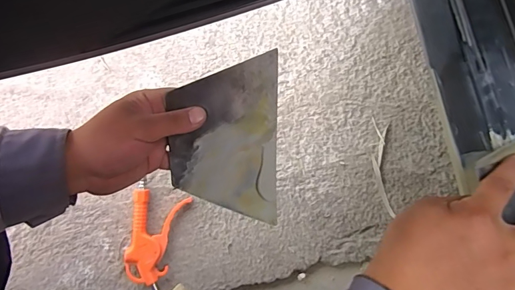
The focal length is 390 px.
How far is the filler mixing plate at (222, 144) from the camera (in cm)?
38.2
